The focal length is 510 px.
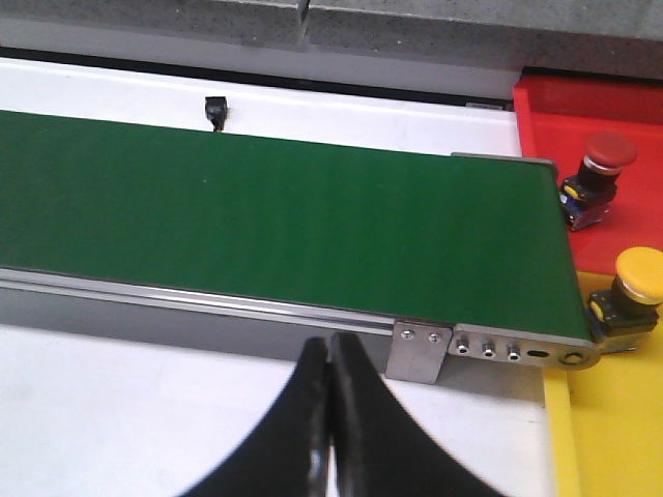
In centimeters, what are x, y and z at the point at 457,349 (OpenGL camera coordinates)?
(7.4, -6.5, -29.2)

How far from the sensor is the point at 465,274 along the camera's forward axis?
12.28 inches

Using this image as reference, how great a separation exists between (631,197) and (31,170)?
486mm

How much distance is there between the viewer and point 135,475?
30.0 centimetres

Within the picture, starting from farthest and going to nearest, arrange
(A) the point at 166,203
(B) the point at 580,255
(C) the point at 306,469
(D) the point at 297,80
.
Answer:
(D) the point at 297,80
(B) the point at 580,255
(A) the point at 166,203
(C) the point at 306,469

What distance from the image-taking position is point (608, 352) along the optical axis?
1.147ft

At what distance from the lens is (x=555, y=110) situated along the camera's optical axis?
528 mm

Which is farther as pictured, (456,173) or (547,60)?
(547,60)

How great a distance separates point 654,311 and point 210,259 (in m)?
0.280

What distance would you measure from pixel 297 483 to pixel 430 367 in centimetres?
27.1

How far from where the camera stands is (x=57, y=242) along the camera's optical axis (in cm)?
32.4

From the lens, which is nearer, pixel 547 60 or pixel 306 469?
pixel 306 469

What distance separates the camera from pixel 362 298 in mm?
300

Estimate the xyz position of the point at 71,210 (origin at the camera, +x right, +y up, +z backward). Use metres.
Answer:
(-0.171, 0.017, -0.342)

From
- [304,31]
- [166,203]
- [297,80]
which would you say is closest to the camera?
[166,203]

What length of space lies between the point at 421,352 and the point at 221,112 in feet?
1.056

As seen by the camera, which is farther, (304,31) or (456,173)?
(304,31)

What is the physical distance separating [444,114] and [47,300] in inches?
15.82

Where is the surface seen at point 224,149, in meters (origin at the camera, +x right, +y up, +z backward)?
(-0.079, 0.066, -0.385)

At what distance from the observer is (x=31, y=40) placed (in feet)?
1.924

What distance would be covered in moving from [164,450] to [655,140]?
20.28 inches

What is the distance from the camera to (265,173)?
0.369 meters

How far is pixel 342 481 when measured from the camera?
7.7cm
